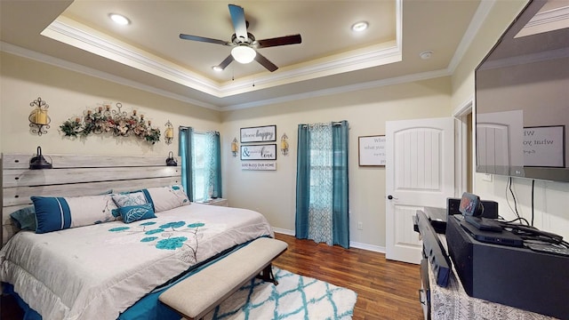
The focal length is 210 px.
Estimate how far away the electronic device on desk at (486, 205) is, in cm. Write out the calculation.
Endpoints: (446, 206), (498, 209)
Physical size ≈ 26.1 cm
Apparent size = √((498 − 446)² + (209 − 206)²) = 52 px
Distance from the camera = focal length × physical size ÷ apparent size = 210 × 26.1 ÷ 52 = 105.4 cm
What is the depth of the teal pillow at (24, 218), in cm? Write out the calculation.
Endpoints: (10, 218), (35, 218)
Physical size ≈ 25.3 cm
Apparent size = 35 − 10 = 25 px
Distance from the camera = focal length × physical size ÷ apparent size = 210 × 25.3 ÷ 25 = 212.5 cm
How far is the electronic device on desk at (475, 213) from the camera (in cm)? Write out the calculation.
Endpoints: (464, 192), (494, 231)
Physical size ≈ 22.0 cm
Apparent size = √((494 − 464)² + (231 − 192)²) = 49 px
Distance from the camera = focal length × physical size ÷ apparent size = 210 × 22.0 ÷ 49 = 94.3 cm
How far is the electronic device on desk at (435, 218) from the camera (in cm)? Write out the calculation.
Endpoints: (438, 207), (438, 233)
Physical size ≈ 18.1 cm
Apparent size = 233 − 207 = 26 px
Distance from the camera = focal length × physical size ÷ apparent size = 210 × 18.1 ÷ 26 = 146.2 cm
